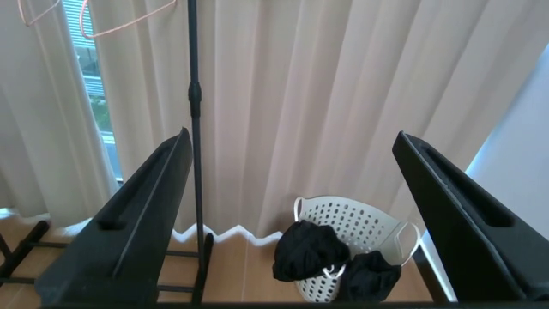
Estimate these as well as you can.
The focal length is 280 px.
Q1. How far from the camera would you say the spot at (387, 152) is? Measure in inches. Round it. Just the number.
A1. 43

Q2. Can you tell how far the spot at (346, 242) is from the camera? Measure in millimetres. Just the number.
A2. 1309

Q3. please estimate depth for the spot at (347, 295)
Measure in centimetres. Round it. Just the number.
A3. 90

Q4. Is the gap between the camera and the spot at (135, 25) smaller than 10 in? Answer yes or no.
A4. no

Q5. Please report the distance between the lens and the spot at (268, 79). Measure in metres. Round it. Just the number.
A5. 0.94

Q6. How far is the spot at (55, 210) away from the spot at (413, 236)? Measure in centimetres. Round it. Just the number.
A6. 146

